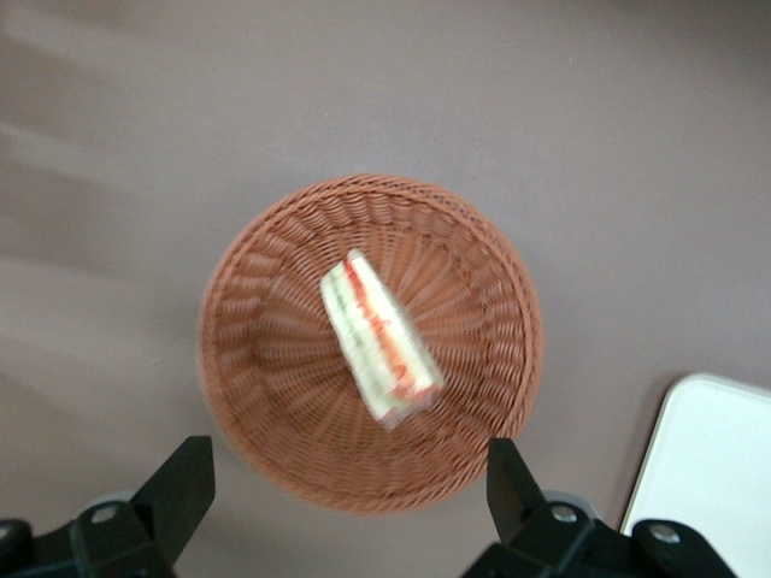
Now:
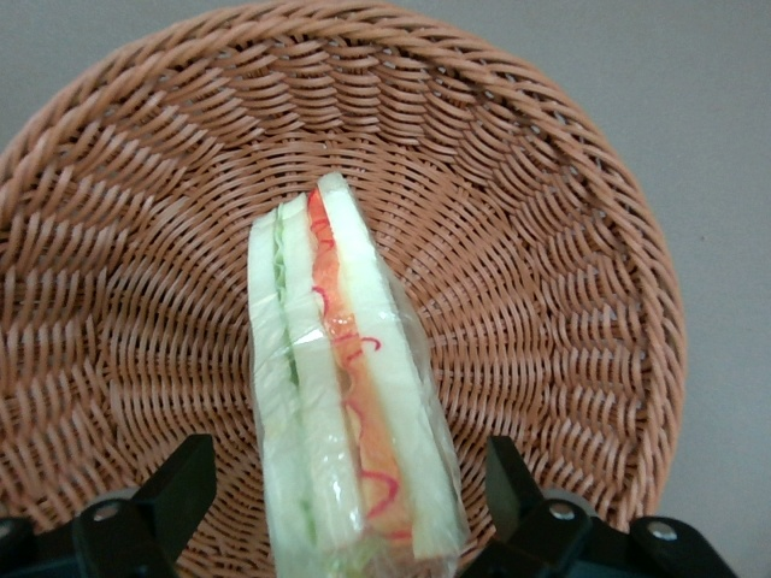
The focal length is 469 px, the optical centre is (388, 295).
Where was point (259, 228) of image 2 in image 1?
[324, 282]
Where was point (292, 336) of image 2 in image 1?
[354, 327]
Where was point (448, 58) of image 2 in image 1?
[394, 191]
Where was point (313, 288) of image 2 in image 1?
[358, 305]
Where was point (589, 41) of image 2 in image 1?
[468, 145]
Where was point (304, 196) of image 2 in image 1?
[342, 263]
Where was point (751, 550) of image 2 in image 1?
[622, 394]
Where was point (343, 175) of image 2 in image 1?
[358, 247]
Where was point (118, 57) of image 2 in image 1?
[252, 225]
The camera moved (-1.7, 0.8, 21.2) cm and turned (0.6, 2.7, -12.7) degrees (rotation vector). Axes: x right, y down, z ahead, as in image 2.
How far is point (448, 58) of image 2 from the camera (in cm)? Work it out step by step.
In image 1: (394, 191)
Lens distortion: small
Corrected for the turn = (394, 191) rotated by (-0.6, -2.7, 12.7) degrees = (394, 198)
Disparity in y = 198 − 58 = 140 px
Pixels from centre = 198 − 295 = -97 px
Depth = (focal length × move down − pixels from centre × move ahead) ÷ disparity = (469 × 0.8 − (-97) × 21.2) ÷ 140 = (375.2 − (-2056.4)) ÷ 140 = 2431.6 ÷ 140 = 17.4 cm
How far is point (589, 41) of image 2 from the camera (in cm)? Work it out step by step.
In image 1: (468, 145)
Lens distortion: small
Corrected for the turn = (468, 145) rotated by (-0.6, -2.7, 12.7) degrees = (475, 170)
Disparity in y = 170 − 41 = 129 px
Pixels from centre = 170 − 295 = -125 px
Depth = (focal length × move down − pixels from centre × move ahead) ÷ disparity = (469 × 0.8 − (-125) × 21.2) ÷ 129 = (375.2 − (-2650)) ÷ 129 = 3025.2 ÷ 129 = 23.5 cm
